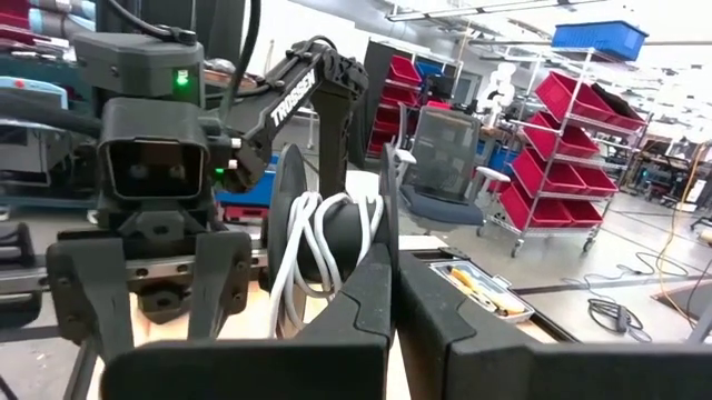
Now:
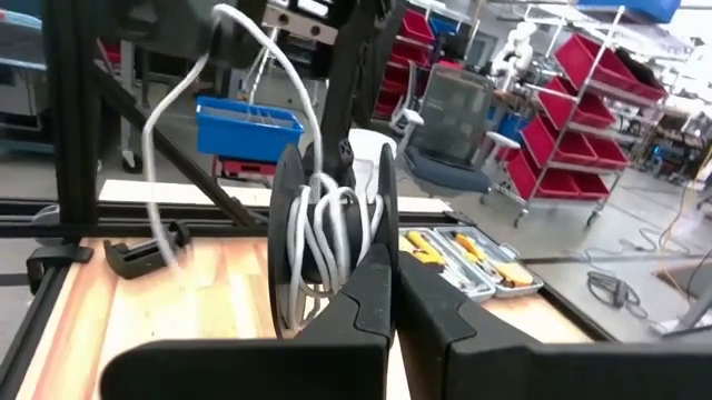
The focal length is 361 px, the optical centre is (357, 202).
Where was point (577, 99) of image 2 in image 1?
[560, 132]
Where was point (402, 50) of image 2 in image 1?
[391, 92]
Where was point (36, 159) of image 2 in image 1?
[44, 213]
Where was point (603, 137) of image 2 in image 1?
[589, 165]
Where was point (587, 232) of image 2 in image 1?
[584, 259]
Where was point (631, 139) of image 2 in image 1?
[616, 166]
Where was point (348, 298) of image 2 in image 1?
on the gripper
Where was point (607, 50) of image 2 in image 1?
[584, 85]
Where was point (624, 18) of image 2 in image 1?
[595, 57]
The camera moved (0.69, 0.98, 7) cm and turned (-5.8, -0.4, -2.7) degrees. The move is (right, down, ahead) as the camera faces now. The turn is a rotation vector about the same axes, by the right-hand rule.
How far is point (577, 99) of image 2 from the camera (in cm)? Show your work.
Match in image 1: (560, 132)
Lens distortion: small
Corrected for the turn = (560, 132) rotated by (5.8, 0.4, 2.7) degrees = (572, 103)
Disparity in x = 572 - 577 = -5 px, too small to triangulate
Depth by eye ≈ 271.7 cm
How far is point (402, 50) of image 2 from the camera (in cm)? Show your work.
Match in image 1: (391, 92)
Lens distortion: small
Corrected for the turn = (391, 92) rotated by (5.8, 0.4, 2.7) degrees = (401, 52)
Disparity in y = 52 - 50 = 2 px, too small to triangulate
Depth by eye ≈ 463.2 cm
